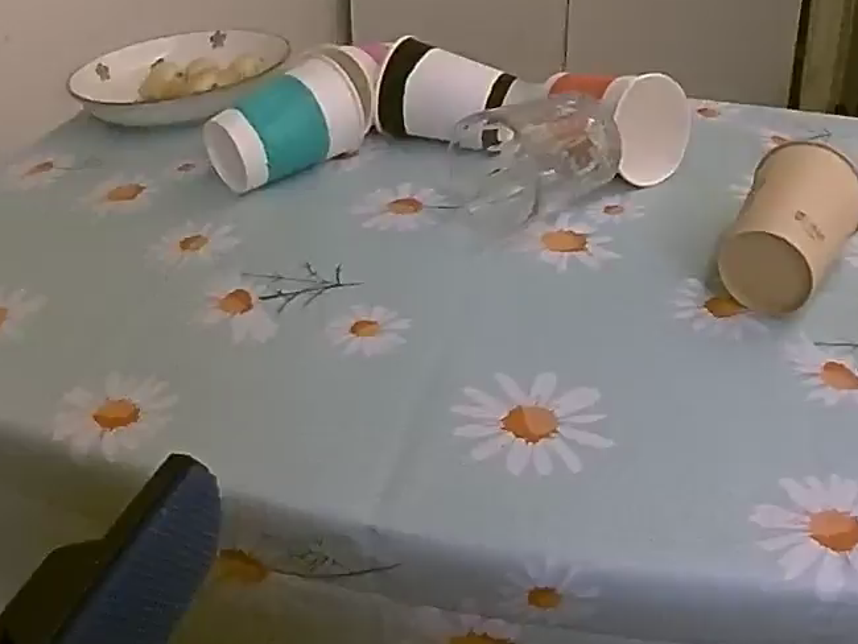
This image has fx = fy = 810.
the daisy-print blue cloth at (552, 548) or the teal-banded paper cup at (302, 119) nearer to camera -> The daisy-print blue cloth.
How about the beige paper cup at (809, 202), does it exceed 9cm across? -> No.
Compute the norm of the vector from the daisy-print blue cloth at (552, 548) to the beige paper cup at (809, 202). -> ~22.4cm.
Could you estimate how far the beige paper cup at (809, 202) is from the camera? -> ~40.0cm.
